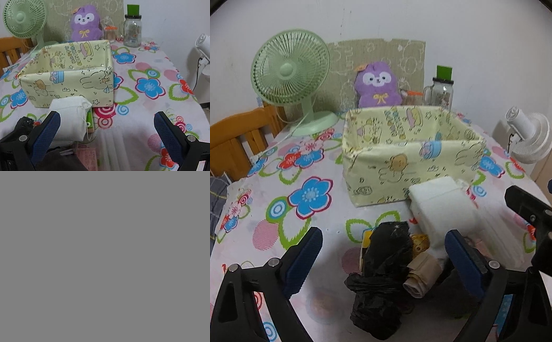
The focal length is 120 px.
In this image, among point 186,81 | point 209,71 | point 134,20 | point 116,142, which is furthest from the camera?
point 186,81

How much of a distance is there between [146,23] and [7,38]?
2.840ft

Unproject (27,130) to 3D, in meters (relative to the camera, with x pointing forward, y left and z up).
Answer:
(0.128, 0.102, -0.060)

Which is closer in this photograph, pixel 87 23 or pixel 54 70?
pixel 54 70

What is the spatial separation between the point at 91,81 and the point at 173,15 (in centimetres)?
61.3

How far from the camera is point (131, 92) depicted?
292 millimetres

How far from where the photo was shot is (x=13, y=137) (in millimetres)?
101

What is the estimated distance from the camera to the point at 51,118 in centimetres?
9.6

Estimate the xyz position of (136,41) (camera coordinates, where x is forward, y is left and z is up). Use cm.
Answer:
(47.8, -13.5, 18.4)

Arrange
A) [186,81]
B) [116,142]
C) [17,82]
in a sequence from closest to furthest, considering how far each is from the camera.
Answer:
[116,142] → [17,82] → [186,81]

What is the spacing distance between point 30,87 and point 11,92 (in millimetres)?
190

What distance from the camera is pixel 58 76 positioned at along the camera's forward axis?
0.198 meters

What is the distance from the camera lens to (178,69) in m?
0.709

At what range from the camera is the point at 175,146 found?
0.222ft

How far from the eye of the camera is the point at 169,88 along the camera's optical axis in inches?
11.47

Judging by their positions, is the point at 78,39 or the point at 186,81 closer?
the point at 78,39

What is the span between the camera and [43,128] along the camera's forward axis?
0.080m

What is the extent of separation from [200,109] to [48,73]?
34.3cm

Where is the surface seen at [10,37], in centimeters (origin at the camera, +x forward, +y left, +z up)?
(56.3, 61.3, 29.5)

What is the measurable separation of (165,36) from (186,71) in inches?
12.83

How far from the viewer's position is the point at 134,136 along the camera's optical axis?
0.202 m

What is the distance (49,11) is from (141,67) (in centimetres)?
56.1

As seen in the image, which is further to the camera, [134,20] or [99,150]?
[134,20]
